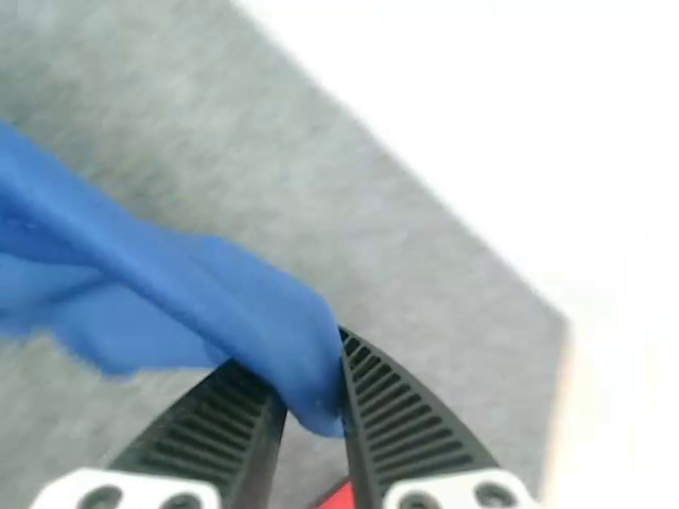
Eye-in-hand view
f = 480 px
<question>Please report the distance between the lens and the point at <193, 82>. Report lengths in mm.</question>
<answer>Roughly 390mm.</answer>
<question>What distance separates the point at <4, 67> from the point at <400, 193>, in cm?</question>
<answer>The distance is about 33.9cm.</answer>
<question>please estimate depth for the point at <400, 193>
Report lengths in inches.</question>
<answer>19.5in.</answer>
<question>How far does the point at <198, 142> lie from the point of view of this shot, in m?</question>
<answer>0.381m from the camera.</answer>
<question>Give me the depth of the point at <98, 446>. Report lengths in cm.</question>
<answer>The camera is 30.0cm from the point at <98, 446>.</answer>
